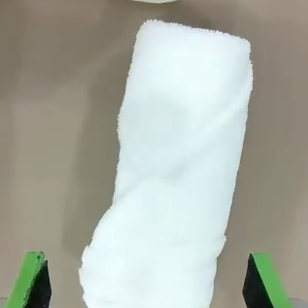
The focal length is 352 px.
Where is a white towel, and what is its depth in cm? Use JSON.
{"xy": [170, 171], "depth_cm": 19.7}
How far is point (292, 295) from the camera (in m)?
0.30
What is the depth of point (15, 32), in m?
0.24
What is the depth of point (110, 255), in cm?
22.2
